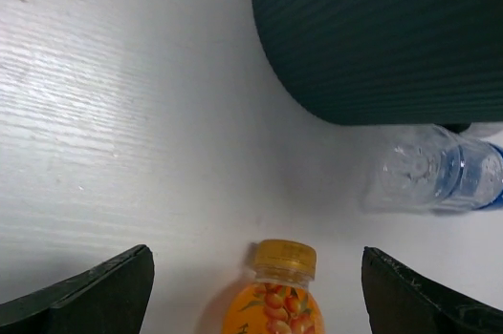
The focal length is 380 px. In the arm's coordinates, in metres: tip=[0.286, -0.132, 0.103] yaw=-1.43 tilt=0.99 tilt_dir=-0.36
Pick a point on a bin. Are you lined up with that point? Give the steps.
Bin: at (429, 52)
Where the gripper would land if lowered straight down: (171, 233)
Error right in the picture ≈ 0.068 m
Error up in the picture ≈ 0.084 m
Picture right, in the arm's axes = (cos(yaw), sin(yaw)) = (cos(-1.43), sin(-1.43)) = (0.140, -0.990)
Picture up, in the arm's axes = (-sin(yaw), cos(yaw)) = (0.990, 0.140)
Move = error right × picture right + error up × picture up = 0.068 × (0.140, -0.990) + 0.084 × (0.990, 0.140) = (0.093, -0.056) m
New position = tip + move = (0.286, -0.132) + (0.093, -0.056) = (0.379, -0.188) m
Length of the move = √(0.093² + (-0.056)²) = 0.109 m
Lined up (within 0.02 m)? 0.109 ≥ 0.02, so no
